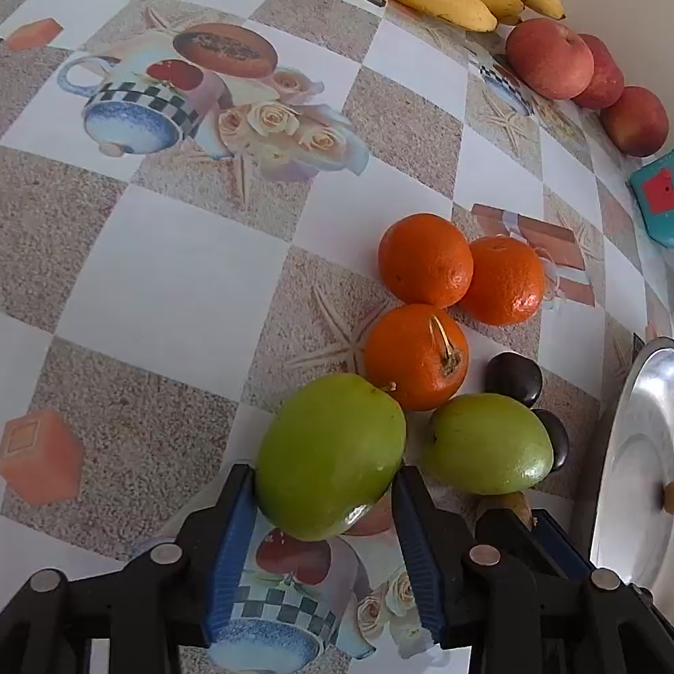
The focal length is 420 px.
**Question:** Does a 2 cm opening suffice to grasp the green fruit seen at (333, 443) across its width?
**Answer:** No

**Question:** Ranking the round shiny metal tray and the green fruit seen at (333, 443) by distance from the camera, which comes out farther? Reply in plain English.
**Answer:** The round shiny metal tray is the more distant one.

